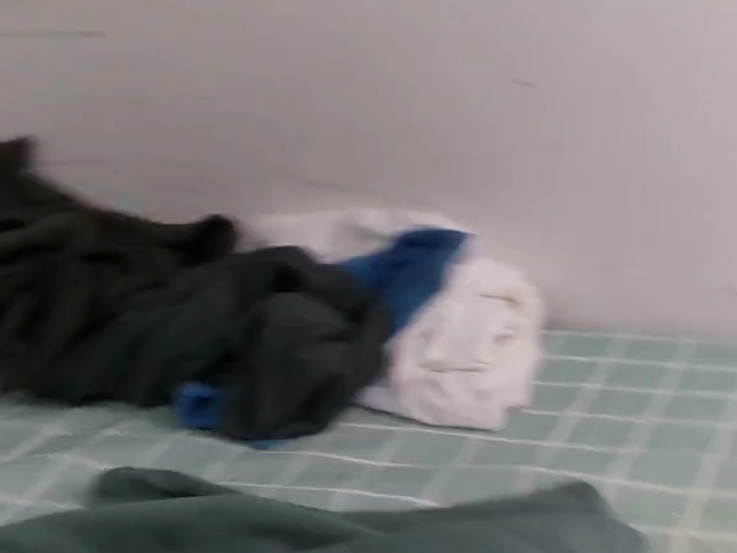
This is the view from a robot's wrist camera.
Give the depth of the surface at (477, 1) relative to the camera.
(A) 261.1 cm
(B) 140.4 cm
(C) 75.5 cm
C
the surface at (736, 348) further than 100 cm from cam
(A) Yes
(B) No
B
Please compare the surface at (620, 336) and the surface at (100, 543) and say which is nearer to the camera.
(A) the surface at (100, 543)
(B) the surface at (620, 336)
A
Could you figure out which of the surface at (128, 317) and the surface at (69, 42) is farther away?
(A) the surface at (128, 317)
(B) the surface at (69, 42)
B
